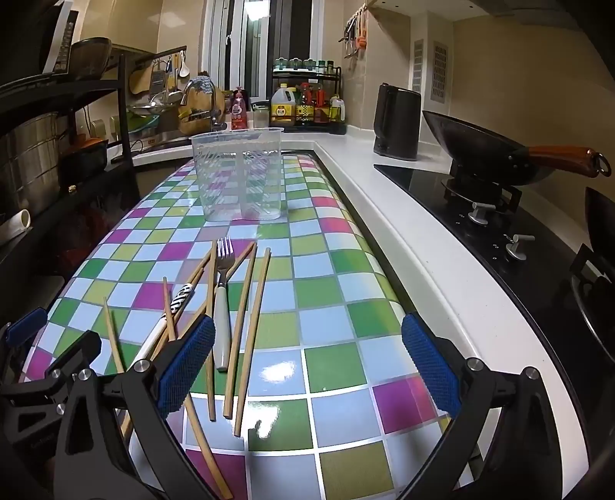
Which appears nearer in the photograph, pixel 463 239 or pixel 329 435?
pixel 329 435

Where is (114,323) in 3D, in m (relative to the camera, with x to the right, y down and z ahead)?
(-0.225, 0.083, 0.198)

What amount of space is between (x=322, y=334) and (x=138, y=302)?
8.72 inches

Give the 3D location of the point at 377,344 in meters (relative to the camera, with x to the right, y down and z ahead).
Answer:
(0.066, 0.086, 0.203)

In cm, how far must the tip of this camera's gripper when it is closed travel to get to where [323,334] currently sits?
9.7

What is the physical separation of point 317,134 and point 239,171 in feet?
2.889

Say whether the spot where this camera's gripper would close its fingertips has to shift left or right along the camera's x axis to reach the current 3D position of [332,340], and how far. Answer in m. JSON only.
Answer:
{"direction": "right", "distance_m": 0.022}

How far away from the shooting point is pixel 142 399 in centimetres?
4.8

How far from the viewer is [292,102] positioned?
3.599 feet

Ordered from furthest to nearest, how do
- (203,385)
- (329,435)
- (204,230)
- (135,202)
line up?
1. (135,202)
2. (204,230)
3. (203,385)
4. (329,435)

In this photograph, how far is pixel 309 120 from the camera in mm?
1170

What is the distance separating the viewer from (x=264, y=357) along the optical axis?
19.3 cm

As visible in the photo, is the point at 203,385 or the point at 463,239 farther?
the point at 463,239

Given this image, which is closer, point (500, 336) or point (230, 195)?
point (500, 336)

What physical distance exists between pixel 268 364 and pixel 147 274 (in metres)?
0.218

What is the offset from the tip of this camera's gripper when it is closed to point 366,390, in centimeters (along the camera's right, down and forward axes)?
(4.8, 7.7, 3.7)

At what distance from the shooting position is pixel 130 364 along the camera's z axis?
0.534 feet

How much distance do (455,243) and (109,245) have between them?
0.552 meters

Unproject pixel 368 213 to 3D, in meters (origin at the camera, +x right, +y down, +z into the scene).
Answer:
(0.095, -0.060, 0.355)

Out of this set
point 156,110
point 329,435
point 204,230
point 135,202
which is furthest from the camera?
point 156,110

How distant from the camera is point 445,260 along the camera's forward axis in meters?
0.230

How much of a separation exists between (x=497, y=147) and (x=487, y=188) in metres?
0.149

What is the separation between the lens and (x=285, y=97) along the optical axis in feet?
3.553

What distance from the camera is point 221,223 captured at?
0.392 metres

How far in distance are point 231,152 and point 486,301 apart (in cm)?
39.3

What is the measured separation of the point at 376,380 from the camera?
172 mm

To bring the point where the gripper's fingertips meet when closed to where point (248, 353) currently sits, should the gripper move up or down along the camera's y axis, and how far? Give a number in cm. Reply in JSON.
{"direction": "down", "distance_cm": 5.4}
